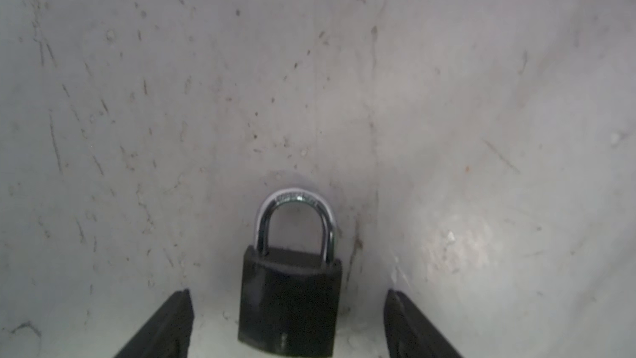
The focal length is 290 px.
(1) Straight-line from the fingertips, is the shackle at most 7.8 cm away?
Solution: yep
(2) Should the gripper be moved down or up in the picture so that it moves toward the padlock?
Solution: up
